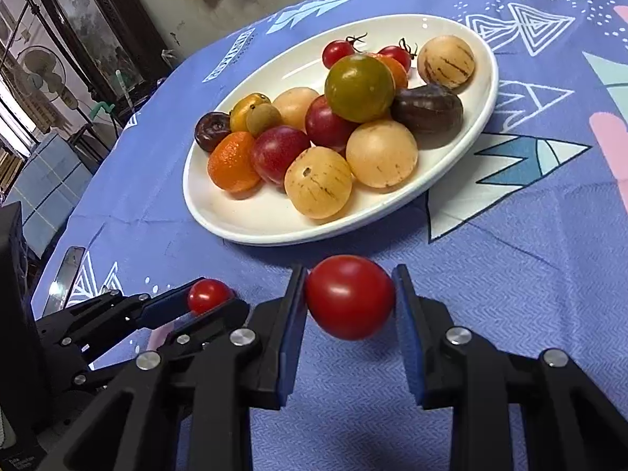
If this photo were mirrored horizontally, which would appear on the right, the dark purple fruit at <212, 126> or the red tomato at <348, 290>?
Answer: the dark purple fruit
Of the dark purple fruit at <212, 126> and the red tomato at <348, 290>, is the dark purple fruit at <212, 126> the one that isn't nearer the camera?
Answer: yes
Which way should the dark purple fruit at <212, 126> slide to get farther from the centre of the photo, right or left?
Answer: left
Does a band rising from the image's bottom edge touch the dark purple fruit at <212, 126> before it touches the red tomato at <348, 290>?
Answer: no
